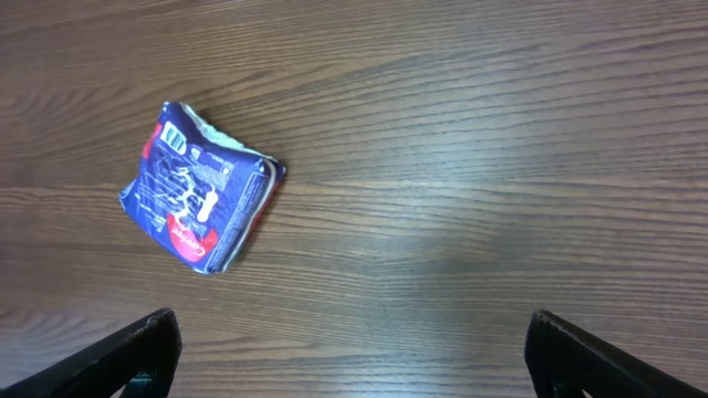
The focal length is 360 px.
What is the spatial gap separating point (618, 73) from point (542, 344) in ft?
1.023

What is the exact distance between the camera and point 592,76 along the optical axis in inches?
11.99

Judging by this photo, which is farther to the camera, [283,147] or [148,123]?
[148,123]

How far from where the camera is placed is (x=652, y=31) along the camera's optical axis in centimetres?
29.4

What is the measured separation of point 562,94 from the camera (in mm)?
310

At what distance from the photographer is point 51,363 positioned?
456 mm

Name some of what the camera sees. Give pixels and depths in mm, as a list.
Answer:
- packet (200,199): 333 mm

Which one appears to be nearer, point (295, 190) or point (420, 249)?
point (420, 249)

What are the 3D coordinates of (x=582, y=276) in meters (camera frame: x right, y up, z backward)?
(0.198, -0.068, -0.304)

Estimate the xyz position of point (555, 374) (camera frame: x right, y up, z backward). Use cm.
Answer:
(4.7, -4.1, -8.2)

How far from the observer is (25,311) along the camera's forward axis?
46.8cm

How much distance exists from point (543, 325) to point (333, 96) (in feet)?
1.032

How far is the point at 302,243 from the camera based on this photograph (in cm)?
36.9

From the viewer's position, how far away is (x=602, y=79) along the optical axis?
0.303 m

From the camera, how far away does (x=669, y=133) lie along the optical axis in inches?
11.41

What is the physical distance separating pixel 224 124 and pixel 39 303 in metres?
0.351

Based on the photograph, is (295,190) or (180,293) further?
(180,293)

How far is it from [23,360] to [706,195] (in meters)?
0.766
